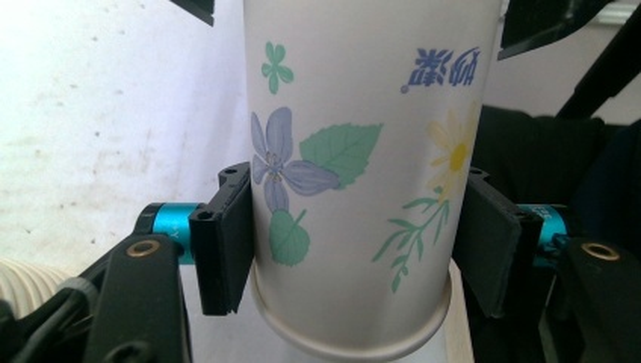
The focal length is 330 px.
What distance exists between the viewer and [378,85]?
0.061m

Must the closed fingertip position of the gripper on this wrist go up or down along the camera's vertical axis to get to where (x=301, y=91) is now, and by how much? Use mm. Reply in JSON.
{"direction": "up", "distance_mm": 25}

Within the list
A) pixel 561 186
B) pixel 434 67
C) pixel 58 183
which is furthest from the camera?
pixel 561 186

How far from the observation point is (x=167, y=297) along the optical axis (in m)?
0.054

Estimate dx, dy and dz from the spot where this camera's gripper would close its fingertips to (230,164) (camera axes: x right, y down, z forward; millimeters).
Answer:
(-62, -17, 79)

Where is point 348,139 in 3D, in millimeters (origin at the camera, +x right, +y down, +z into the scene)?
(6, -8, 66)

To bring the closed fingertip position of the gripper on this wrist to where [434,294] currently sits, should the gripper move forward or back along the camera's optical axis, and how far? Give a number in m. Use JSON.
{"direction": "back", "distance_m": 0.024}

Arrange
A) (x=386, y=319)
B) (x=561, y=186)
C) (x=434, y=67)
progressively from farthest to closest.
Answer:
(x=561, y=186), (x=386, y=319), (x=434, y=67)

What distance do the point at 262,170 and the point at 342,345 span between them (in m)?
0.050

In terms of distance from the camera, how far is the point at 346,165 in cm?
6.8

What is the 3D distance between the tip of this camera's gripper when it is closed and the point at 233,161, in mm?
102

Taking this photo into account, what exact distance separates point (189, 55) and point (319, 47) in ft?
0.655

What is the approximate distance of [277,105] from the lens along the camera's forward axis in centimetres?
6.8

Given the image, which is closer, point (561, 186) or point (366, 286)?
point (366, 286)

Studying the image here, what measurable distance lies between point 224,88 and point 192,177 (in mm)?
64

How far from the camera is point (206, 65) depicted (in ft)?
0.729

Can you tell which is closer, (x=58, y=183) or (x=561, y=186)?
(x=58, y=183)

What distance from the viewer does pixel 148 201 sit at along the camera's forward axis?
0.184 metres

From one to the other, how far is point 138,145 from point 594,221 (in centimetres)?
33.2

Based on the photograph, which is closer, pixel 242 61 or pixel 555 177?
pixel 242 61

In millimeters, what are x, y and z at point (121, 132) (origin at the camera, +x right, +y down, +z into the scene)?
(-124, -30, 203)

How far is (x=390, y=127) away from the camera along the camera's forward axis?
0.210 feet

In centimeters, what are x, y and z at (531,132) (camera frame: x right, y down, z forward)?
(20.5, -4.7, 31.7)

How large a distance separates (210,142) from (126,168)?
51 mm

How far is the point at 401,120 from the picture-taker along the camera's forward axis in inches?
2.50

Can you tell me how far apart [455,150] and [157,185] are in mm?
171

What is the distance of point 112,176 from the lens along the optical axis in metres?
0.191
